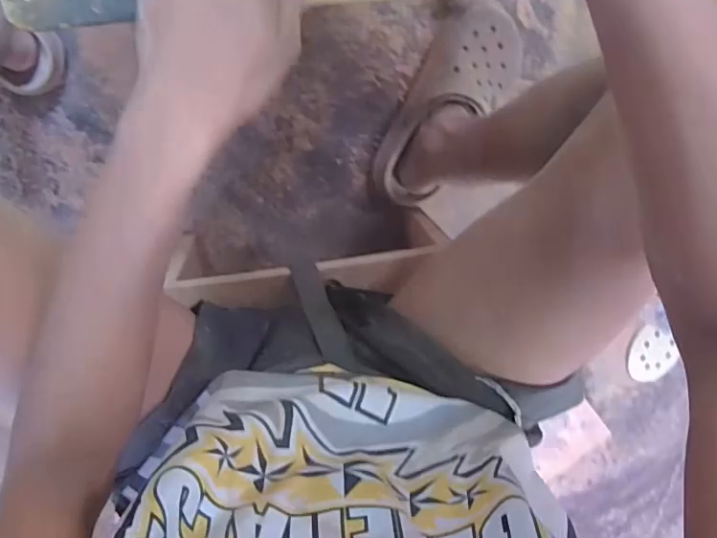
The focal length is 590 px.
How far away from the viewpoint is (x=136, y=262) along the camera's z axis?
286 mm

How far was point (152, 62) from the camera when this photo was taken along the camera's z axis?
0.910 feet

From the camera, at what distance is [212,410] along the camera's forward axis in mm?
339

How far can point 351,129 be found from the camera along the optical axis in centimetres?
71.3

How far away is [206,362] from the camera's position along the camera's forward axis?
444 millimetres

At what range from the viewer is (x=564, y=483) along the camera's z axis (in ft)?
3.12

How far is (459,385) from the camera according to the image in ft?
1.43

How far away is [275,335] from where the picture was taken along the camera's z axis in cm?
48.7

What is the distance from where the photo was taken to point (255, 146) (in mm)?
705
